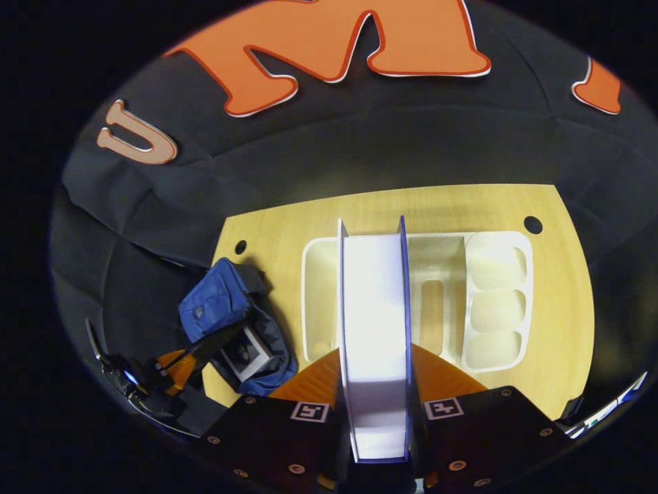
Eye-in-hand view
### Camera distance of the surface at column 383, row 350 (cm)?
10.3 cm.

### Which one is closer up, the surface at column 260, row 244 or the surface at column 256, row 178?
The surface at column 256, row 178.

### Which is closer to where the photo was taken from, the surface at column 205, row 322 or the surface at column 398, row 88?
The surface at column 398, row 88.

